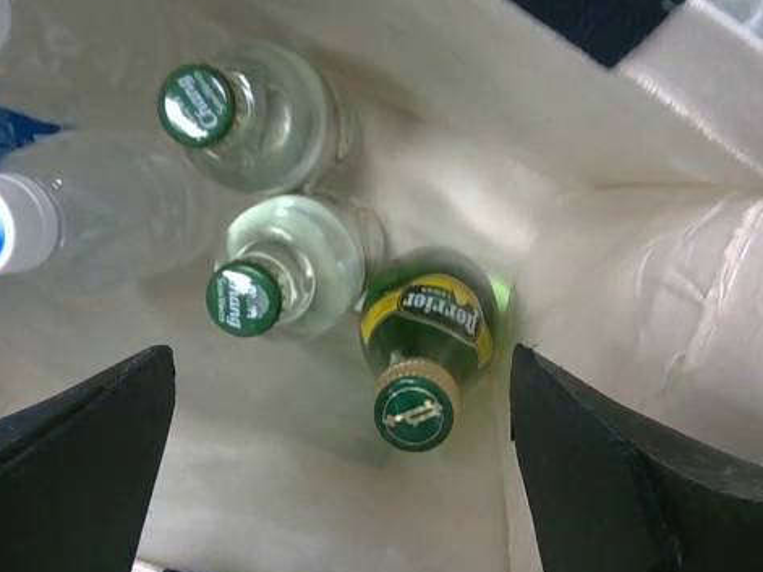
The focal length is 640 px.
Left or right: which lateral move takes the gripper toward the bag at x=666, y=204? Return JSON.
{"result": "right"}
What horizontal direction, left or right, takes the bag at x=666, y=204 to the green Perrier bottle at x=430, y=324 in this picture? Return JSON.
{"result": "left"}
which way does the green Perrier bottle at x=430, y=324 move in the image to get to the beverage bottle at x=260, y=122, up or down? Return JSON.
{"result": "up"}
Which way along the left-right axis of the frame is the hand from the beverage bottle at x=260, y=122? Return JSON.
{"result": "right"}
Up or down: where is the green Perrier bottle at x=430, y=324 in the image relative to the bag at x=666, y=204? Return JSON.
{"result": "down"}
